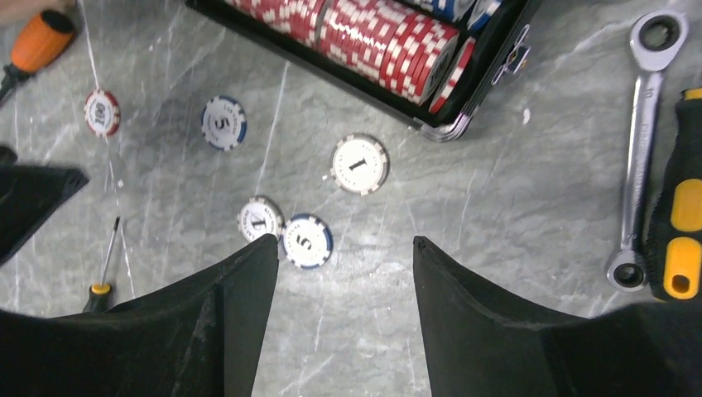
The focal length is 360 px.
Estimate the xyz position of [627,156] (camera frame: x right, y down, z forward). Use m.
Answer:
(0.140, -0.021, 0.184)

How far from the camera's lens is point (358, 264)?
9.78 inches

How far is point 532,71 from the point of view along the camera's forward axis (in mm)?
194

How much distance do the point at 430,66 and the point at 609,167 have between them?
0.111 meters

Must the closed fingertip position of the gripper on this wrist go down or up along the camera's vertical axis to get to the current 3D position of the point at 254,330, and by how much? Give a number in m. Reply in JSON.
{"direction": "down", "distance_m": 0.024}

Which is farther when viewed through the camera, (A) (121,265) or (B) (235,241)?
(A) (121,265)

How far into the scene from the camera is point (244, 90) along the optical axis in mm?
259

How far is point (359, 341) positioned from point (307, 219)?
9.6 centimetres

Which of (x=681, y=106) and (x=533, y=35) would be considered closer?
(x=681, y=106)

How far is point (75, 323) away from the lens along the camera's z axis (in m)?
0.043

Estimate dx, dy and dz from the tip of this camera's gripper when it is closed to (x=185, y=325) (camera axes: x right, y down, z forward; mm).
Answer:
(-28, 7, -79)

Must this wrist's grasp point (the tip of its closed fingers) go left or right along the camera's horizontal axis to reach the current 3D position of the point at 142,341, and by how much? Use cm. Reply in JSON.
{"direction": "left", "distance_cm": 2.8}

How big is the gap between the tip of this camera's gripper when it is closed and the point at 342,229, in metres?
0.099

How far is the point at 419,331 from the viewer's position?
0.787ft

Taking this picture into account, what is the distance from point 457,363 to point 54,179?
0.245m

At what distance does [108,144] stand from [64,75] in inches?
3.02

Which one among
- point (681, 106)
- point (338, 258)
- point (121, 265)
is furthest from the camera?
point (121, 265)

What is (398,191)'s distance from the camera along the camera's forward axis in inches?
9.07

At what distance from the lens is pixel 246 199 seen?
0.273 m

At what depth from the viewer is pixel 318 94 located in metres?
0.239

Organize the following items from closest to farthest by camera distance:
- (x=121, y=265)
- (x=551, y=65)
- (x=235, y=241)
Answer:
(x=551, y=65)
(x=235, y=241)
(x=121, y=265)

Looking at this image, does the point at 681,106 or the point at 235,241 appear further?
the point at 235,241

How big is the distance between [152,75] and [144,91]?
16 millimetres

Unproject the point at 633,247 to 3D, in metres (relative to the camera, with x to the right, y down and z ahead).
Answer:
(0.144, 0.027, 0.185)

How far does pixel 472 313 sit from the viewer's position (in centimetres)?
7.1

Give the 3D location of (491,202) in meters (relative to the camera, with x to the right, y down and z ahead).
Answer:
(0.079, 0.003, 0.212)

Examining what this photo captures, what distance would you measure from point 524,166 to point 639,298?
9.3 cm
